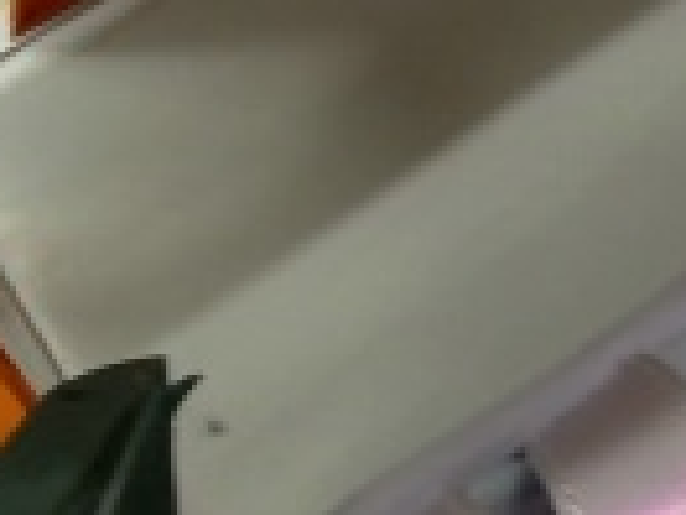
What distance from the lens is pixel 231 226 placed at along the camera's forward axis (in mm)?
244

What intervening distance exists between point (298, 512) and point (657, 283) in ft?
0.23

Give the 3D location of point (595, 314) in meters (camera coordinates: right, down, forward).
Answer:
(0.043, 0.010, 0.188)

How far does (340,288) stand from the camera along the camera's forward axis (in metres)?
0.22

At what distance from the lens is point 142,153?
10.97 inches

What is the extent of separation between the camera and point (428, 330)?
0.655ft

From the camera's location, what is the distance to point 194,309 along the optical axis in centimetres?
22.7

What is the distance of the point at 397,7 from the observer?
289 millimetres

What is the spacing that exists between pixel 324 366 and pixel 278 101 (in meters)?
0.09

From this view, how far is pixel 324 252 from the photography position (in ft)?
0.74

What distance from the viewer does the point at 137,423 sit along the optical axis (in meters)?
0.09

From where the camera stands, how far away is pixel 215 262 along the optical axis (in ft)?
0.78

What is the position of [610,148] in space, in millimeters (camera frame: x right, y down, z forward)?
(52, -21, 220)

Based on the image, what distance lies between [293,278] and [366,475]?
0.180 ft

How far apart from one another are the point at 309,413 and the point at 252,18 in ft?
0.49

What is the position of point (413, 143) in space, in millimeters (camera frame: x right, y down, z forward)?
(15, -24, 243)
